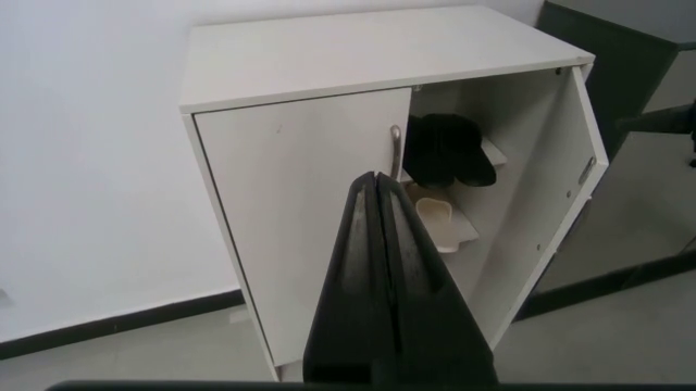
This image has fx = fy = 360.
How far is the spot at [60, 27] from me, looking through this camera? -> Estimated at 52.1 centimeters.
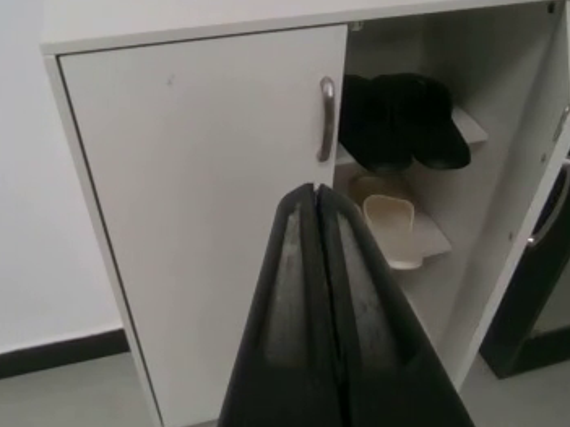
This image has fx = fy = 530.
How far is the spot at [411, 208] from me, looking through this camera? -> Estimated at 86.7 centimeters.
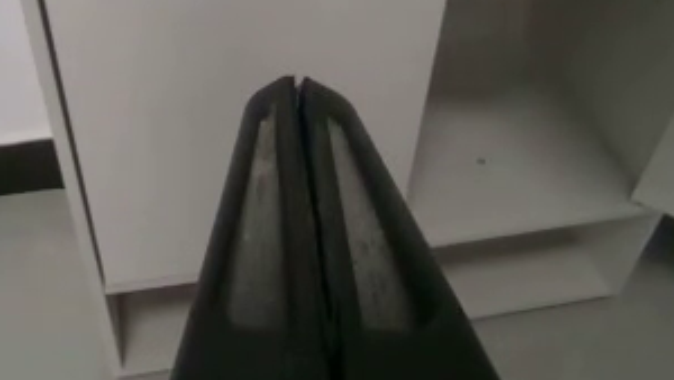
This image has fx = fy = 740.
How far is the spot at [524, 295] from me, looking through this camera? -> Estimated at 79.4 centimeters.
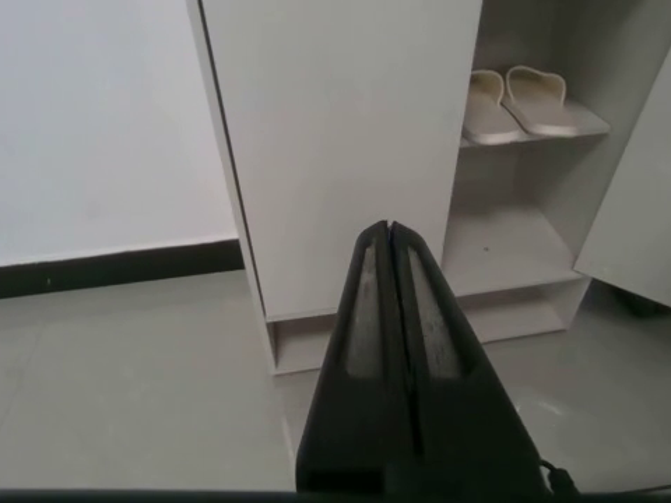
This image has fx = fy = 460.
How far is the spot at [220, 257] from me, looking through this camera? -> Estimated at 88.5 centimeters.
